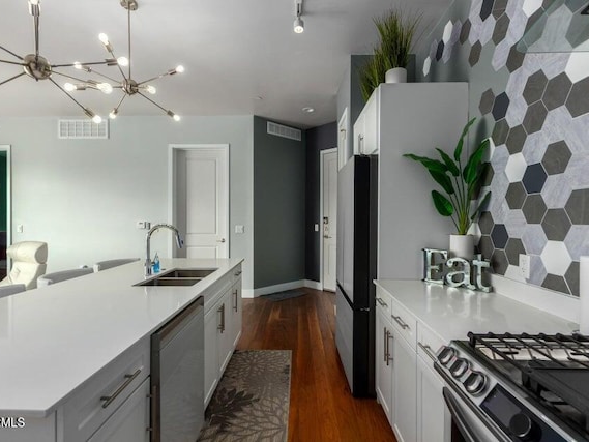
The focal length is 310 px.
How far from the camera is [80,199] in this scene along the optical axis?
482 cm

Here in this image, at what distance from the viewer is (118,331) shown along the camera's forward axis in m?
1.06

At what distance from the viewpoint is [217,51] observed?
3.01 metres

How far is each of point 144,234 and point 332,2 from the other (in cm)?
414

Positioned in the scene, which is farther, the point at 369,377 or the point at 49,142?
the point at 49,142

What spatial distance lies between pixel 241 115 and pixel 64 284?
12.1ft

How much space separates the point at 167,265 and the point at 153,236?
2.56 meters

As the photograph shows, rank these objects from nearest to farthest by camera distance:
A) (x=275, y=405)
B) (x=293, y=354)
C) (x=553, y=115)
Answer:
(x=553, y=115) → (x=275, y=405) → (x=293, y=354)

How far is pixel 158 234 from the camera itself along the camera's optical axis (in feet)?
16.0

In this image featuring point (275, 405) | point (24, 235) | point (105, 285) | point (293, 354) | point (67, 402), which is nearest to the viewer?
point (67, 402)

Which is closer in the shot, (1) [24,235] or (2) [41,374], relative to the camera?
(2) [41,374]

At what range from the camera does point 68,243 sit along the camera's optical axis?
4816mm

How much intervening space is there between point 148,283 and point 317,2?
2.34 m

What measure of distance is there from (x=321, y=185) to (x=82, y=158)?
3.87m

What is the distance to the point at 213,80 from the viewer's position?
3.63 metres

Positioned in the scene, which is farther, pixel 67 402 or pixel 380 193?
pixel 380 193

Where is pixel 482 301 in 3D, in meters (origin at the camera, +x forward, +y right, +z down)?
(1.59, 0.93, 0.40)

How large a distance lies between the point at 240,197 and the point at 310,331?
2.36 meters

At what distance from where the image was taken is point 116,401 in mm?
904

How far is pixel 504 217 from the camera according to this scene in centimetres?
174

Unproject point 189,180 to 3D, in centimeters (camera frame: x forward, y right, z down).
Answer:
(502, -170, -65)

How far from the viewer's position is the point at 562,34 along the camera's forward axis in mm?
1087

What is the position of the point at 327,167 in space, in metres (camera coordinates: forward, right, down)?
(5.37, 0.55, -0.92)
